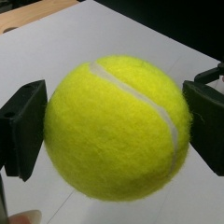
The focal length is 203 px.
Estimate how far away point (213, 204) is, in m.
0.247
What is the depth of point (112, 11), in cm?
56.4
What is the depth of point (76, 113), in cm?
8.3
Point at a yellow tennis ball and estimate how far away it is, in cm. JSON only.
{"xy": [116, 127], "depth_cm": 7.8}
